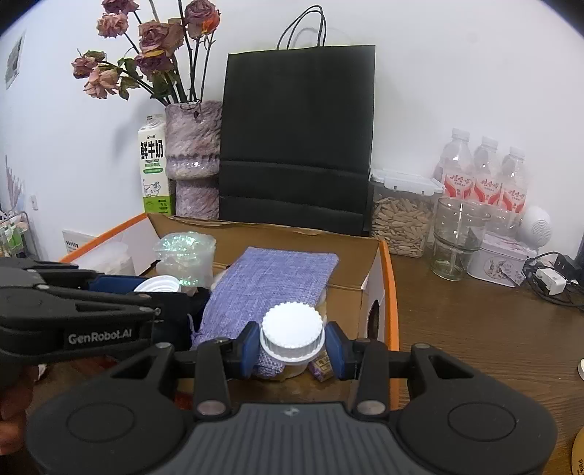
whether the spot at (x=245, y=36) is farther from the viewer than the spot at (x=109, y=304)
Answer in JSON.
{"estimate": true}
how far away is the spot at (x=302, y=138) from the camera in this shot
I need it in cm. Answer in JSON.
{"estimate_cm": 38}
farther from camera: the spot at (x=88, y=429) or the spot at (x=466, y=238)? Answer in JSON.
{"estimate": "spot at (x=466, y=238)"}
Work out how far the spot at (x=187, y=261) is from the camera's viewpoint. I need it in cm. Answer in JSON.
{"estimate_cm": 23}
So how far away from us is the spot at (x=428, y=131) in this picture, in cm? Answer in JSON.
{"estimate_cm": 41}
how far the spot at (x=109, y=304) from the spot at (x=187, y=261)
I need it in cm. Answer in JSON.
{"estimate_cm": 13}
